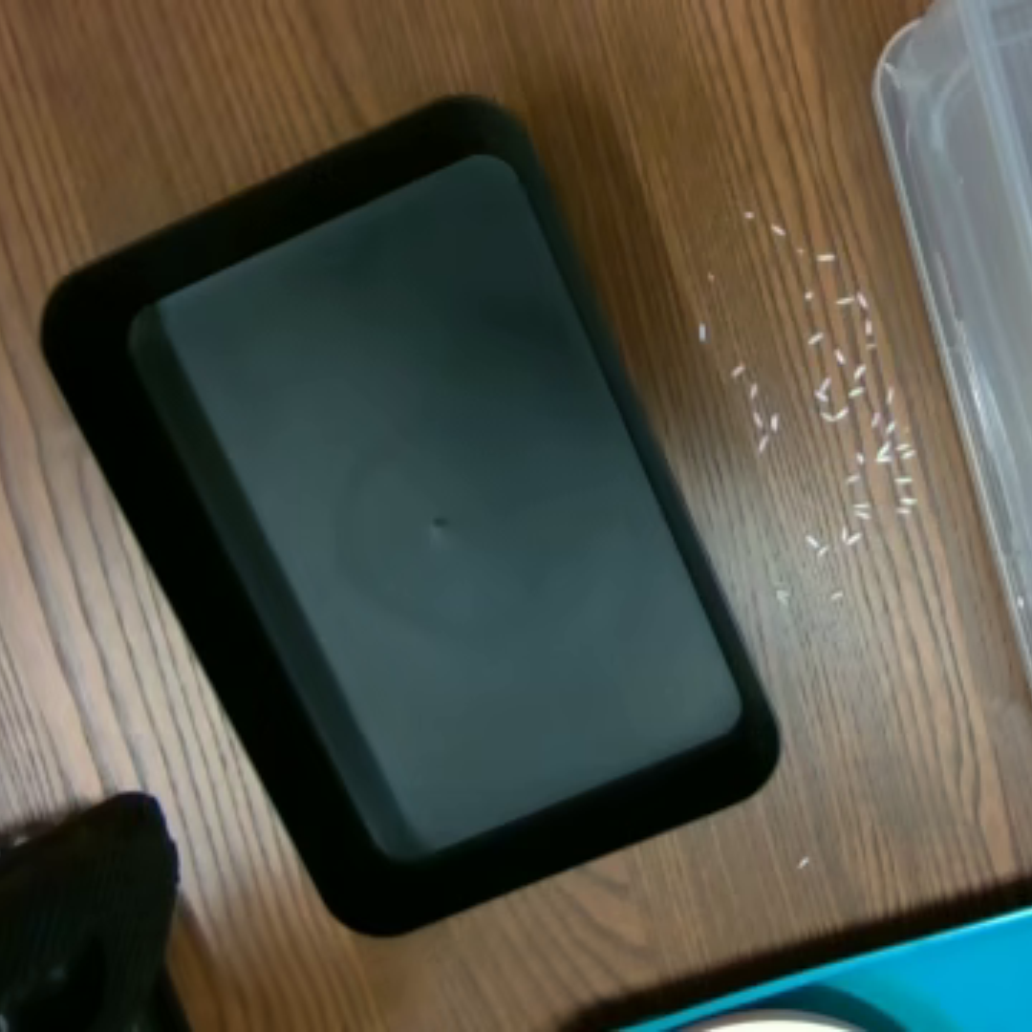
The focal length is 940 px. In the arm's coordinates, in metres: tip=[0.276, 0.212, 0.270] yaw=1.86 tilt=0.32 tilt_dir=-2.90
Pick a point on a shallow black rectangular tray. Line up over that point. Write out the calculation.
Shallow black rectangular tray: pixel (411, 855)
Going straight down, the gripper lands at: (608, 509)
Gap right in the image ≈ -0.082 m
Gap up in the image ≈ -0.149 m
Image right, in the arm's axes = (cos(yaw), sin(yaw)) = (cos(1.86), sin(1.86)) = (-0.285, 0.958)
Image up, in the arm's axes = (-sin(yaw), cos(yaw)) = (-0.958, -0.285)
Move = gap right × image right + gap up × image up = -0.082 × (-0.285, 0.958) + (-0.149) × (-0.958, -0.285) = (0.166, -0.036) m
Target = tip + move = (0.276, 0.212) + (0.166, -0.036) = (0.442, 0.176) m
Length of the move = √(0.166² + (-0.036)²) = 0.170 m
Lined up to begin with (within 0.02 m)? 0.170 ≥ 0.02, so no
